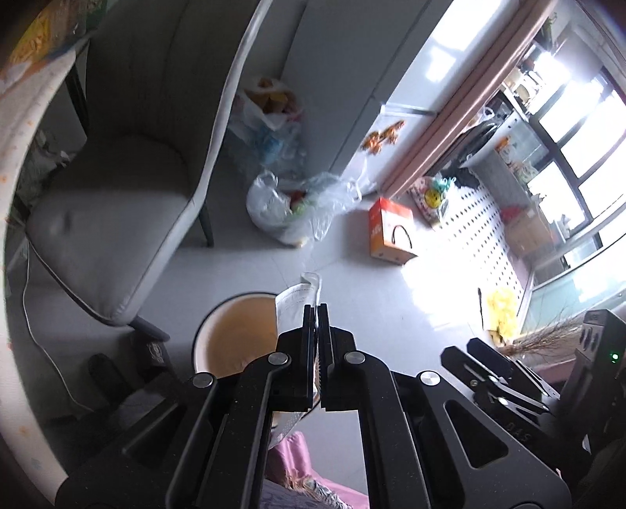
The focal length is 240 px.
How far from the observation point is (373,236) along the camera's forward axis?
1.08 m

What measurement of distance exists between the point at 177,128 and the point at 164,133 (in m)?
0.06

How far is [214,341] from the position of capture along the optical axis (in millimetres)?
460

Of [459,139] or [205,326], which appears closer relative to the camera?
[205,326]

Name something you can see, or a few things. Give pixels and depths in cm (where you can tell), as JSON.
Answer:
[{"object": "bin", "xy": [235, 333], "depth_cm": 55.8}, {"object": "fridge", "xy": [352, 78], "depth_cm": 61.8}, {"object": "white tissue", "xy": [299, 298]}]

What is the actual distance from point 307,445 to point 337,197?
862 mm

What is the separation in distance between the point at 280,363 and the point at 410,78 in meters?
0.75

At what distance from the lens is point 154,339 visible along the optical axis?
0.61m

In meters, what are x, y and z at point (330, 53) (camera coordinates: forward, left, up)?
(0.621, -0.060, 0.676)

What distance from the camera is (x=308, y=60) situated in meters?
0.70

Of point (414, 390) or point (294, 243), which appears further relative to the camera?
point (294, 243)

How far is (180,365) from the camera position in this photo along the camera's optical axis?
626 mm

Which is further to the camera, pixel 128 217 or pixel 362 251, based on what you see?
pixel 362 251

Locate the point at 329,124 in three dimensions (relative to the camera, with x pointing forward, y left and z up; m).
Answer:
(0.791, -0.059, 0.460)

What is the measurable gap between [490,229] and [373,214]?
1350 millimetres

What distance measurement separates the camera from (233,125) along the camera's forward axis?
0.79 meters

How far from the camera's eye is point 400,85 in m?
0.54

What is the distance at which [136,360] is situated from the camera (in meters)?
0.54
